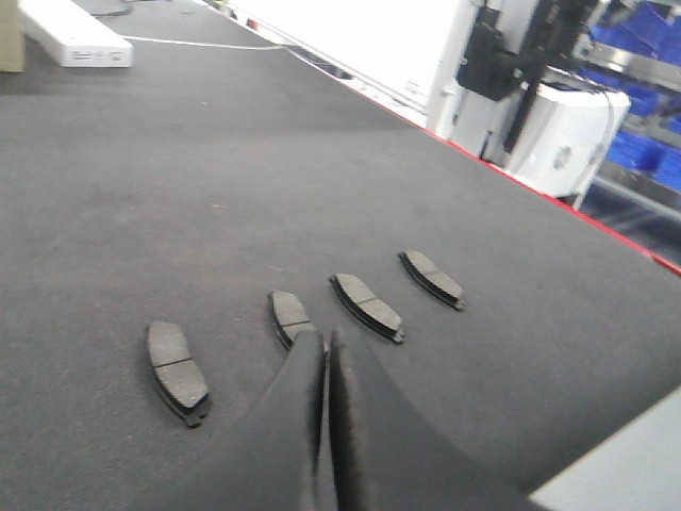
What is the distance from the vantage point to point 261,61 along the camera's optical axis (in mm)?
1439

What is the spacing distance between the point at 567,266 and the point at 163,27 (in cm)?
131.1

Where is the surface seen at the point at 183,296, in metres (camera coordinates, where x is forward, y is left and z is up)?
(0.524, 0.143, -0.064)

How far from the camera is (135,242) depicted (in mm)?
587

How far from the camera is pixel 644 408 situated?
1.754ft

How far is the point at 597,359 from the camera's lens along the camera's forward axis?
1.915 feet

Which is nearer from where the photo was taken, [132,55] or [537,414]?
[537,414]

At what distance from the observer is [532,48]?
5.109ft

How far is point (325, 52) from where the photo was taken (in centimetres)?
155.7

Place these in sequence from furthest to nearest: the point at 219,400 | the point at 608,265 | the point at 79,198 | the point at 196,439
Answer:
the point at 608,265
the point at 79,198
the point at 219,400
the point at 196,439

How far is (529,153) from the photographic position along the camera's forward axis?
5.938 ft

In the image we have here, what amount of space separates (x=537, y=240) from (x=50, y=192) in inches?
26.95

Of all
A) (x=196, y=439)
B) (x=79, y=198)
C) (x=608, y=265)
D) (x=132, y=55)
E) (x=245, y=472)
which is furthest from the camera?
(x=132, y=55)

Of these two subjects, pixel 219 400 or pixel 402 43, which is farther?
pixel 402 43

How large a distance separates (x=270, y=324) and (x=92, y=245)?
0.709 ft

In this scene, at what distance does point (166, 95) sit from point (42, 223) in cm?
52.0

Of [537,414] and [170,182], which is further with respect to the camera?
[170,182]

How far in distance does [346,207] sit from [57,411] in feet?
1.57

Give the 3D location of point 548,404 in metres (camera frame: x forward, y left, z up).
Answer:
(0.508, -0.213, -0.165)

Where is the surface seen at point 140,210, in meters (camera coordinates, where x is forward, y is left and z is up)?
(0.646, 0.229, 0.027)

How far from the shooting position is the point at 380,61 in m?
1.37

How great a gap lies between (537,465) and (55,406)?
39.0 centimetres

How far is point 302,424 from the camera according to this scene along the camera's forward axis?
8.4cm
